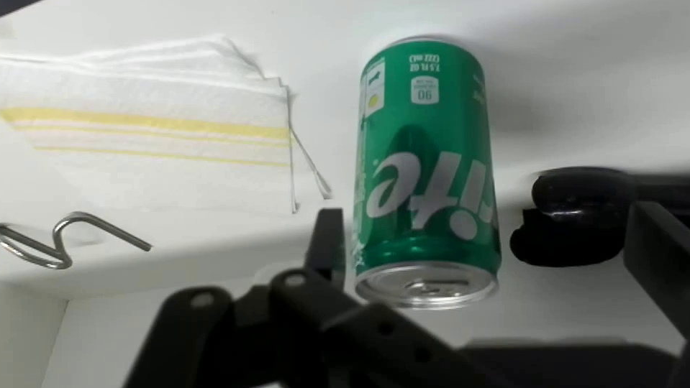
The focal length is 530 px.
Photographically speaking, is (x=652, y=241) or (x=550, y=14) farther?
(x=550, y=14)

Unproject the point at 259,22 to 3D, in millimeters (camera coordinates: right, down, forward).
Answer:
(-35, -71, 219)

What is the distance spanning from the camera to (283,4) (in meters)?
0.210

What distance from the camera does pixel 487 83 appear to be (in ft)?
0.808

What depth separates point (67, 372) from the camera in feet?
1.807

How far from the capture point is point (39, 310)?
571 mm

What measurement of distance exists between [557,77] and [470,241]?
0.353 feet

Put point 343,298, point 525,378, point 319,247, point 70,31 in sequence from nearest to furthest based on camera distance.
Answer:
point 525,378 < point 343,298 < point 319,247 < point 70,31

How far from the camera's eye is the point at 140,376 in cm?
9.2

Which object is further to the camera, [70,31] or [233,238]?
[233,238]

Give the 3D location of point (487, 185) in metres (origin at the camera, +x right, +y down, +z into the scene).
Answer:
(0.055, -0.003, 0.201)

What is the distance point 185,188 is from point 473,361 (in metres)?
0.301

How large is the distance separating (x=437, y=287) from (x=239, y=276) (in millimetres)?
357

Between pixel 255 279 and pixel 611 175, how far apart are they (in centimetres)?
32.5

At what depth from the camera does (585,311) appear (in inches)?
14.72

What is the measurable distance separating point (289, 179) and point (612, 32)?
0.663ft

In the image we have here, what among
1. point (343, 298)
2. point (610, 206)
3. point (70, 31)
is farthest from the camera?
point (610, 206)

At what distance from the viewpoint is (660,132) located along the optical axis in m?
0.276

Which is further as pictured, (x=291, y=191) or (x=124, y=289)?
(x=124, y=289)

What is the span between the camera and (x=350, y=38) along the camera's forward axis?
0.736 ft

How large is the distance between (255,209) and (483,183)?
217 mm

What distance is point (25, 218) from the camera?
41.1 cm

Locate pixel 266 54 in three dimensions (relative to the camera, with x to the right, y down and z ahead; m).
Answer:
(-0.035, -0.062, 0.236)
